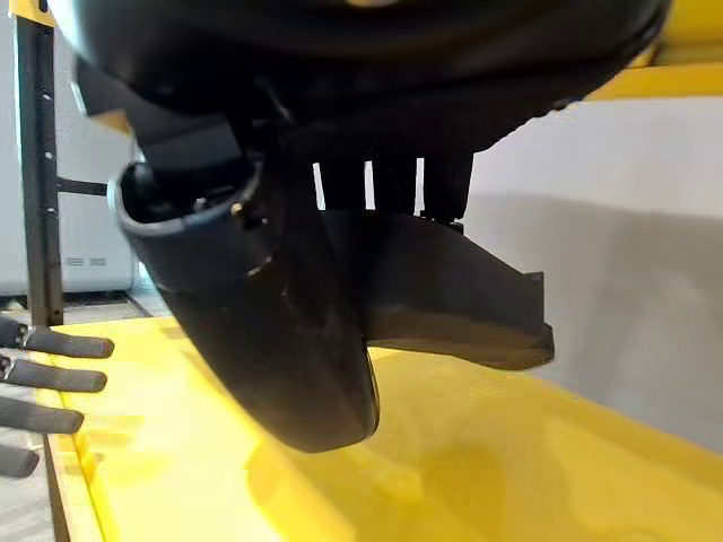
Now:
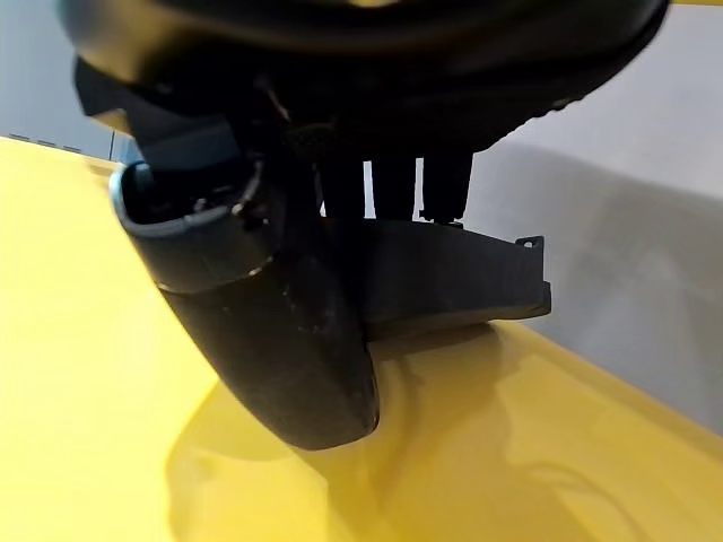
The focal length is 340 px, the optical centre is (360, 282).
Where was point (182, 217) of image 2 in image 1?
on the gripper
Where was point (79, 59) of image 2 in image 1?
on the gripper
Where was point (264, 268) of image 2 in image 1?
on the gripper
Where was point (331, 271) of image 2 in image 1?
on the gripper
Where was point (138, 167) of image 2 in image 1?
on the gripper
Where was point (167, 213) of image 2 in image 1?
on the gripper
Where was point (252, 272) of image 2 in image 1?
on the gripper
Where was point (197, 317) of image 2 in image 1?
on the gripper
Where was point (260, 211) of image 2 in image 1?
on the gripper
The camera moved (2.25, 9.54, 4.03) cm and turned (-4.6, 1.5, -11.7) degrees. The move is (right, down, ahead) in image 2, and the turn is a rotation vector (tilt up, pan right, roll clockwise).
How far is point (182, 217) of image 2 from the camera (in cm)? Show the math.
Same point in image 1: it moves with the camera, so can't triangulate
Depth ≈ 5.5 cm
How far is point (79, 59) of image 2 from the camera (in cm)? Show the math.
Same point in image 1: it moves with the camera, so can't triangulate
Depth ≈ 5.1 cm
